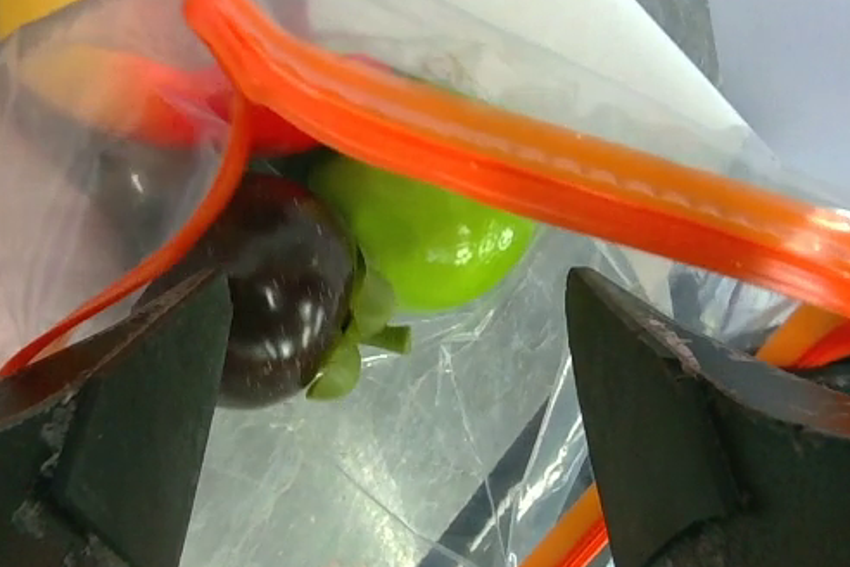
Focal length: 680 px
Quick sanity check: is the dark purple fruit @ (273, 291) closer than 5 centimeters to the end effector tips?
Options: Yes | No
Yes
